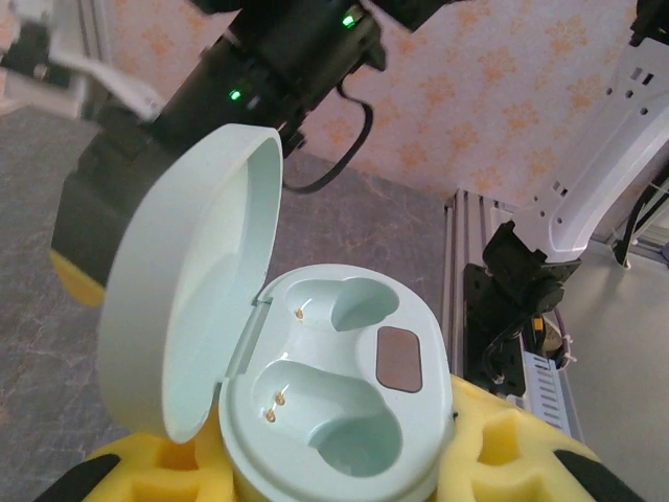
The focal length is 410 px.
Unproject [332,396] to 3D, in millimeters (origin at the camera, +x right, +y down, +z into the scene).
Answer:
(1, 25, 72)

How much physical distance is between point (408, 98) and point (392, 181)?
141mm

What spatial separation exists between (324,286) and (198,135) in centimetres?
12.6

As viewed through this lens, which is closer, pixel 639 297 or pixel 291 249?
pixel 291 249

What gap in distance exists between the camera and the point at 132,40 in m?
0.743

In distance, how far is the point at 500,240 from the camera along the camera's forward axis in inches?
17.87

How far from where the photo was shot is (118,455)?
63 mm

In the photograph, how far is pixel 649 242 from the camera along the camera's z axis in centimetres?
74.9

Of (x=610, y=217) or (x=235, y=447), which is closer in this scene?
(x=235, y=447)

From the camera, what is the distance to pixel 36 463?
1.029 feet

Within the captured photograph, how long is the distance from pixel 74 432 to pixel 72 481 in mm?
348

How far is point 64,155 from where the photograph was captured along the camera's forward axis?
23.11 inches

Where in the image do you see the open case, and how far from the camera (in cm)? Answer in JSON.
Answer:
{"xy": [345, 419], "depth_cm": 7.0}

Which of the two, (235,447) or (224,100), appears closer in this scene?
(235,447)

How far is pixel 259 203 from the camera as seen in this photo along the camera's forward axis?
9.3cm

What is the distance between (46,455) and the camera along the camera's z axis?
319 millimetres

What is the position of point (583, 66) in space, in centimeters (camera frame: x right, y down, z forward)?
(37.5, -27.3, 59.9)

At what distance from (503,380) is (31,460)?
44.7 cm
